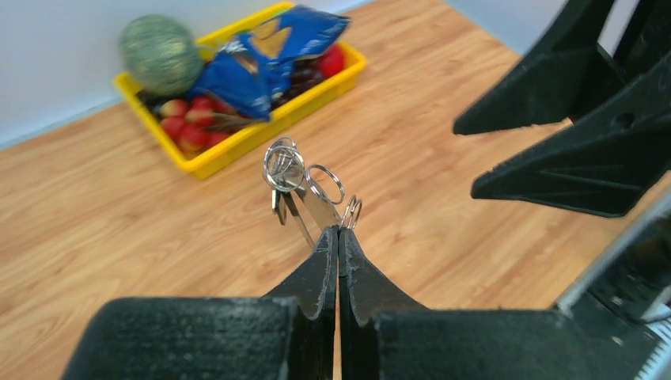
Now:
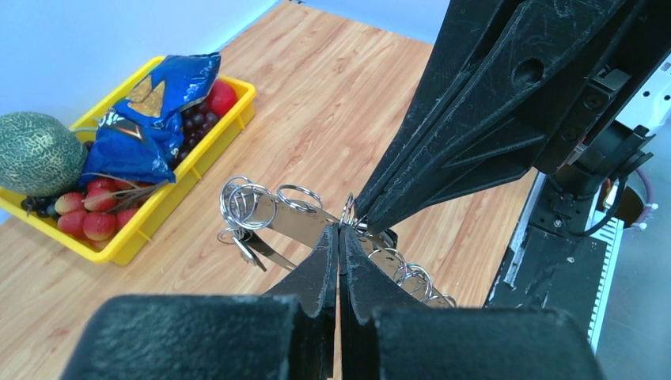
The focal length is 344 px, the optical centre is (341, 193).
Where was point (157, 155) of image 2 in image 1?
[264, 93]
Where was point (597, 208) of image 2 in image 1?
[664, 301]
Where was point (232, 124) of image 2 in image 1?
[333, 88]
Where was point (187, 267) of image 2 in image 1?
[251, 203]
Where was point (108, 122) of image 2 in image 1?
[229, 48]
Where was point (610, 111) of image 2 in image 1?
moved
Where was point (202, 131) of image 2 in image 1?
[306, 85]
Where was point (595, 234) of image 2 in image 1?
[651, 326]
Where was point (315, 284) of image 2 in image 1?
on the gripper
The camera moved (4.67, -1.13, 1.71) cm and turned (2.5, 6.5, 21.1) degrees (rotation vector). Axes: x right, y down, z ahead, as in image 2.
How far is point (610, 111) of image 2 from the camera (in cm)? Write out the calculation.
Same point in image 1: it moved, so can't triangulate
Estimated depth: about 12.8 cm
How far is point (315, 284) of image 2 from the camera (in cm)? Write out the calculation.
Same point in image 1: it moves with the camera, so can't triangulate
Estimated depth: about 8.7 cm
